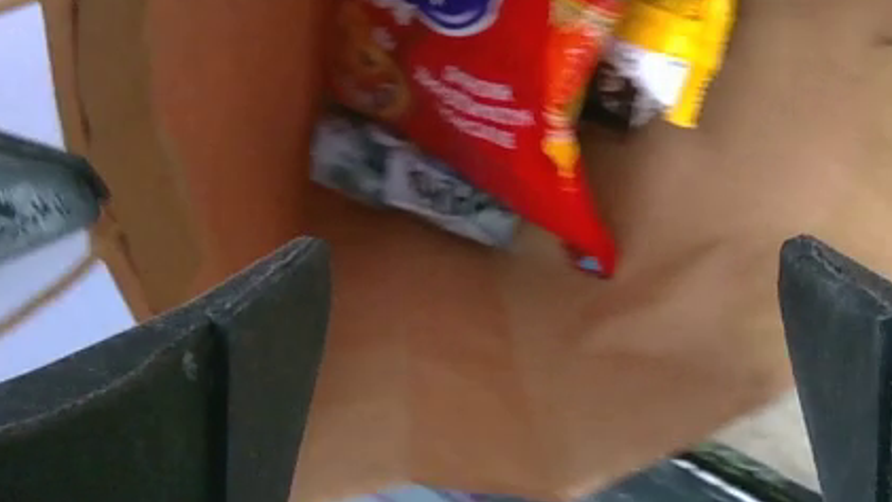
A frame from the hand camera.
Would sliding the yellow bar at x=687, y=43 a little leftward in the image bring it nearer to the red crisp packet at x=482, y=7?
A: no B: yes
B
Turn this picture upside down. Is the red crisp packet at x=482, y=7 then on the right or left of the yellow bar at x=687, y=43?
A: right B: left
A
